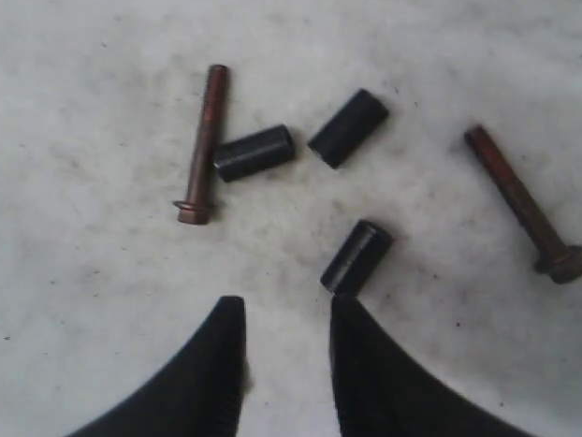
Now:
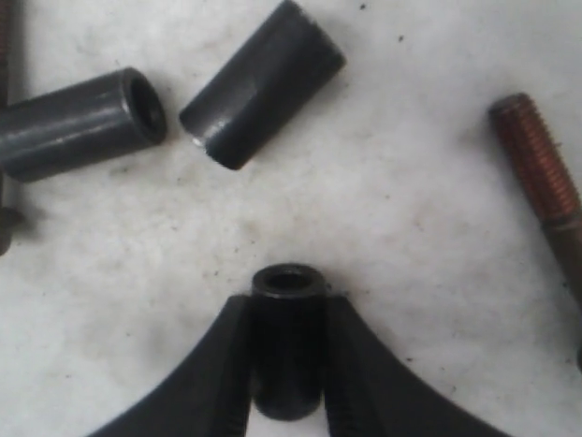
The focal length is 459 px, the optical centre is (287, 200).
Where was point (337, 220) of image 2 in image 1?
[387, 198]
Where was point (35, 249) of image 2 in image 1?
[218, 225]
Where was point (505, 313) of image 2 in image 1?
[487, 247]
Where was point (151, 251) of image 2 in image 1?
[283, 222]
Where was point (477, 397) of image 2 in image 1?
[477, 301]
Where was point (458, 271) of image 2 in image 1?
[457, 223]
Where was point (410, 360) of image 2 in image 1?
[437, 276]
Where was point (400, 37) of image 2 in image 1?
[415, 103]
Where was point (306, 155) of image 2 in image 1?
[368, 163]
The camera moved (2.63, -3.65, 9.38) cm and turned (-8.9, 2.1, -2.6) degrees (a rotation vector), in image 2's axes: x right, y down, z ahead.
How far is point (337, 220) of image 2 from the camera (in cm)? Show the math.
In image 1: (387, 198)
Lens distortion: small
Corrected for the turn = (387, 198) rotated by (8.9, -2.1, 2.6) degrees = (372, 131)
Disparity in y = 131 - 220 = -89 px
Pixels from centre = 131 - 200 = -69 px
Depth = (focal length · move down - pixels from centre · move ahead) / disparity = (459 · (-3.65) - (-69) · 9.38) / (-89) = (-1675.35 - (-647.22)) / (-89) = -1028.13 / (-89) = 11.6 cm
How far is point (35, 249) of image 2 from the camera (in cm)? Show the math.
In image 1: (218, 225)
Lens distortion: small
Corrected for the turn = (218, 225) rotated by (8.9, -2.1, 2.6) degrees = (201, 150)
Disparity in x = 201 - 35 = 166 px
Pixels from centre = 201 - 287 = -86 px
Depth = (focal length · move right - pixels from centre · move ahead) / disparity = (459 · 2.63 - (-86) · 9.38) / 166 = (1207.17 - (-806.68)) / 166 = 2013.85 / 166 = 12.1 cm
